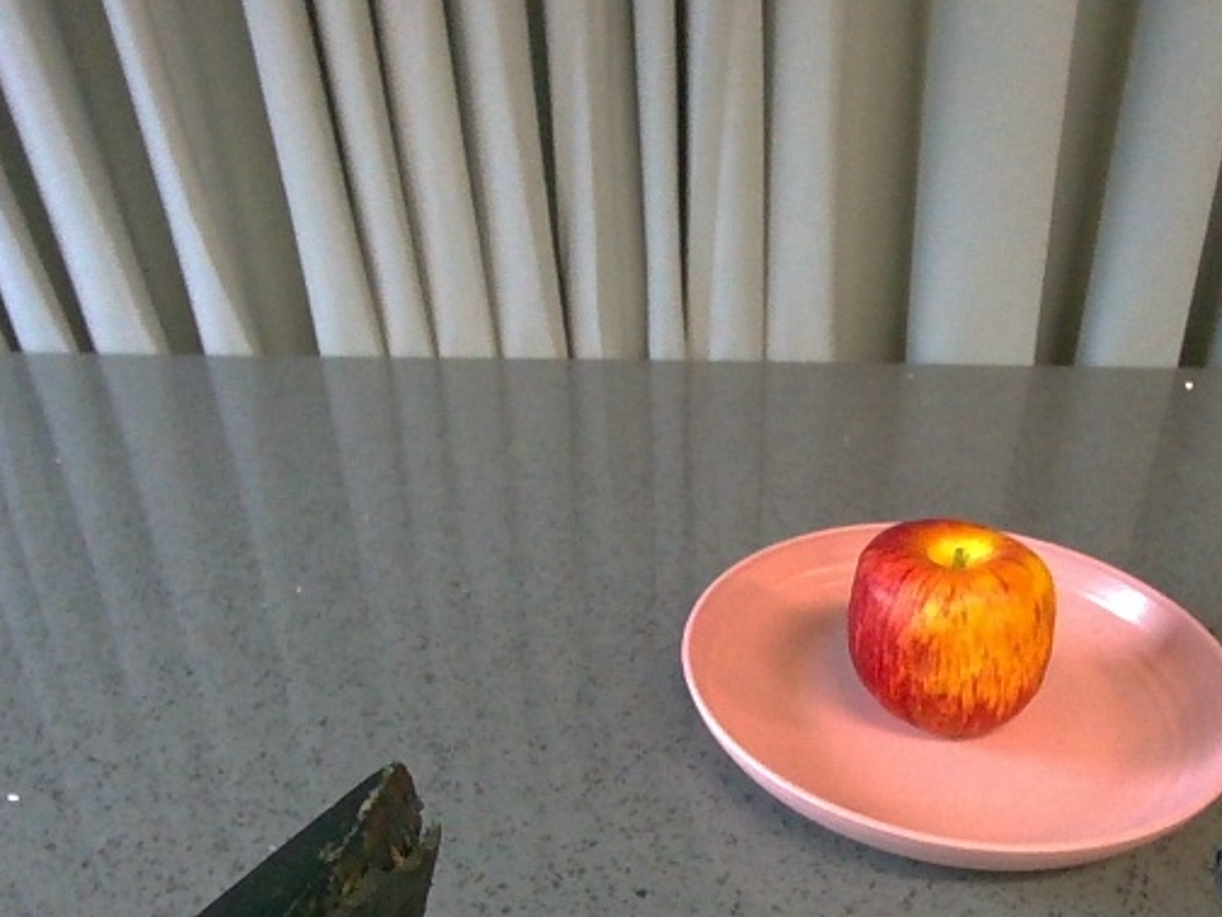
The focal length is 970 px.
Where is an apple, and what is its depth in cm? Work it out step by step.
Position in the image: (951, 614)
Endpoints: (933, 734), (966, 521)
Size in the image = √((966 − 933)² + (734 − 521)²) = 216 px
True size ≈ 7.4 cm
Distance from the camera = focal length × true size / size in the image = 970 × 7.4 / 216 = 33.2 cm
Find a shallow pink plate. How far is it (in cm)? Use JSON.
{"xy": [1128, 741], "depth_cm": 33.6}
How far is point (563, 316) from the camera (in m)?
0.735
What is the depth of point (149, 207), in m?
0.709
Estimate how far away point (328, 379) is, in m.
0.702
